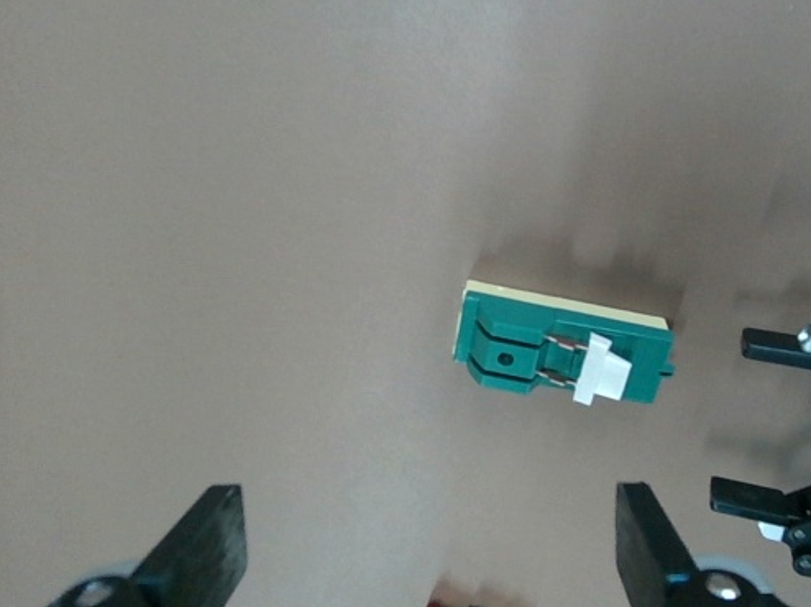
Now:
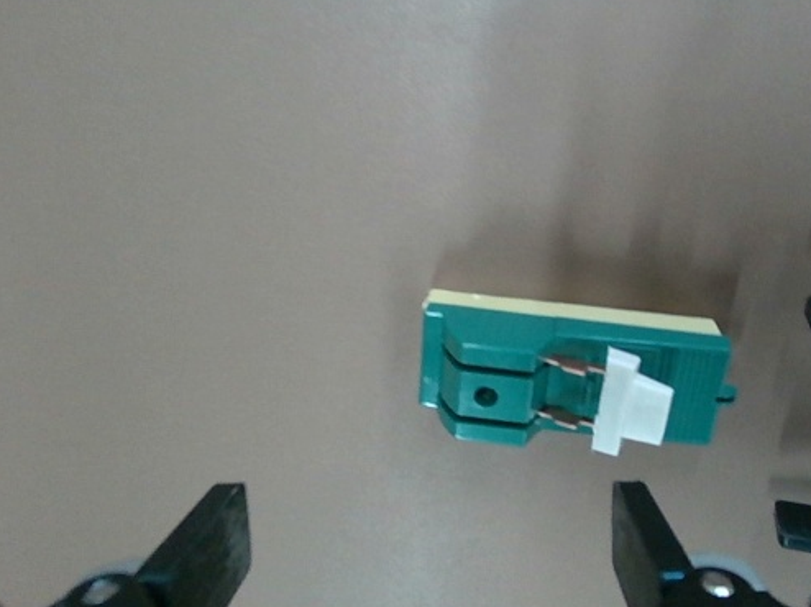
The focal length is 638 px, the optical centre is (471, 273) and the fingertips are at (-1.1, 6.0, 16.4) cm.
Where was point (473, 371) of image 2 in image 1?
[498, 341]
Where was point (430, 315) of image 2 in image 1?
[469, 299]
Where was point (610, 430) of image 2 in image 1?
[586, 388]
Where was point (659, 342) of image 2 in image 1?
[625, 331]
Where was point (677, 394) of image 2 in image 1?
[634, 367]
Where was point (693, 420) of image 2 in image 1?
[643, 386]
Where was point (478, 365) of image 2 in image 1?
[502, 337]
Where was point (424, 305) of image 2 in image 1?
[464, 292]
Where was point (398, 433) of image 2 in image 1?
[431, 379]
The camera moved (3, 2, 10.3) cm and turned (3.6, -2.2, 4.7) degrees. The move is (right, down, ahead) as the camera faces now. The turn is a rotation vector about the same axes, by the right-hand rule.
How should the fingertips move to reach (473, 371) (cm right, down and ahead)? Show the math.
Same point in image 1: (498, 341)
Lens distortion: small
With the camera's turn undone = (498, 341) rotated by (-3.6, 2.2, -4.7) degrees = (530, 379)
Shift in x = 530 - 473 = 57 px
Pixels from centre = 530 - 471 = 59 px
Depth = (focal length × move right - pixels from centre × move ahead) / shift = (638 × 3 - 59 × 10.3) / 57 = (1914 - 607.7) / 57 = 1306.3 / 57 = 22.9 cm
Right of the camera = (x - centre x) × depth / focal length = (473 - 471) × 22.9 / 638 = 0.1 cm
Down from the camera = (y - centre y) × depth / focal length = (371 - 273) × 22.9 / 638 = 3.5 cm
Offset = (right, down, depth) - fingertips = (0.1, 3.5, 22.9) - (-1.1, 6.0, 16.4) = (1.2, -2.5, 6.5) cm
Between the fingers? no
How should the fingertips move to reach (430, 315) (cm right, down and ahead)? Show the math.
Same point in image 1: (469, 299)
Lens distortion: small
With the camera's turn undone = (469, 299) rotated by (-3.6, 2.2, -4.7) degrees = (497, 338)
Shift in x = 497 - 430 = 67 px
Pixels from centre = 497 - 471 = 26 px
Depth = (focal length × move right - pixels from centre × move ahead) / shift = (638 × 3 - 26 × 10.3) / 67 = (1914 - 267.8) / 67 = 1646.2 / 67 = 24.6 cm
Right of the camera = (x - centre x) × depth / focal length = (430 - 471) × 24.6 / 638 = -1.6 cm
Down from the camera = (y - centre y) × depth / focal length = (315 - 273) × 24.6 / 638 = 1.6 cm
Offset = (right, down, depth) - fingertips = (-1.6, 1.6, 24.6) - (-1.1, 6.0, 16.4) = (-0.5, -4.4, 8.2) cm
Between the fingers? no
